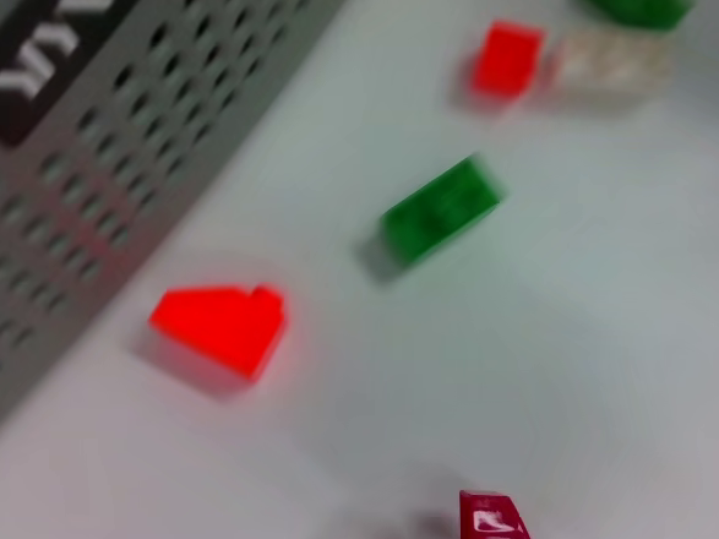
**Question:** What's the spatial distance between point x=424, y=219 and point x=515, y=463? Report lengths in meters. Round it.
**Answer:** 0.07m or so.

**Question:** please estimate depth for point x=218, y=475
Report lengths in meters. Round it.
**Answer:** Depth: 0.20m.

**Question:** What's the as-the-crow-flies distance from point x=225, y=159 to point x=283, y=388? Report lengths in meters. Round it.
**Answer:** That's roughly 0.07m.

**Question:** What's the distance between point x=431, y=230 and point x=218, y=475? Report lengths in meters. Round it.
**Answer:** Approximately 0.09m.

